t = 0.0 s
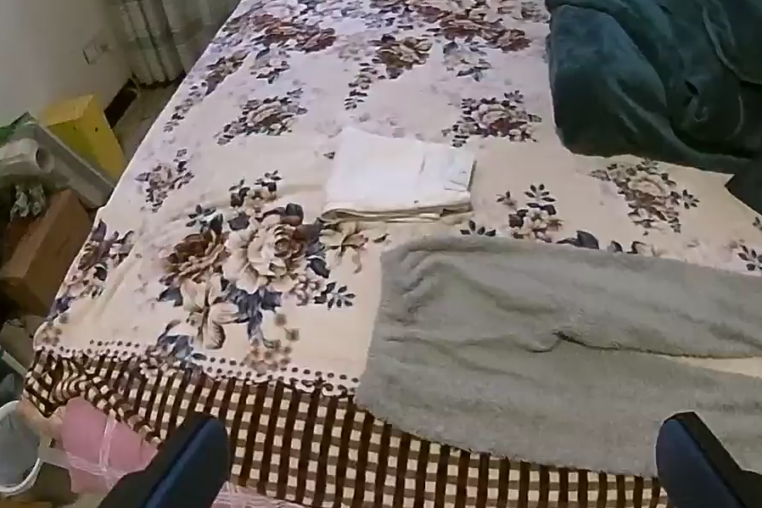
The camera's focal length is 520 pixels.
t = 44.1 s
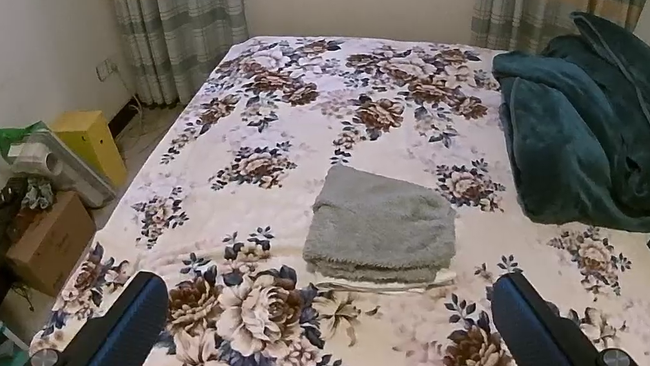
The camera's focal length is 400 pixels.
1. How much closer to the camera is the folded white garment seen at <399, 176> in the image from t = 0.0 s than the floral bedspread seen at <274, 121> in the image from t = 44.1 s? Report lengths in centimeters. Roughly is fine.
15
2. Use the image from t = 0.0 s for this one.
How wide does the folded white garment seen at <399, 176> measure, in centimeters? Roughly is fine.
27
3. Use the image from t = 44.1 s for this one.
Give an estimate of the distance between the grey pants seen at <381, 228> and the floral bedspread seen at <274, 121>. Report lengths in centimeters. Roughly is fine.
57
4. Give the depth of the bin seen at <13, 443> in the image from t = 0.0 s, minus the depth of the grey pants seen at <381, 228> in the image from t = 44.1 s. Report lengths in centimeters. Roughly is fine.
31
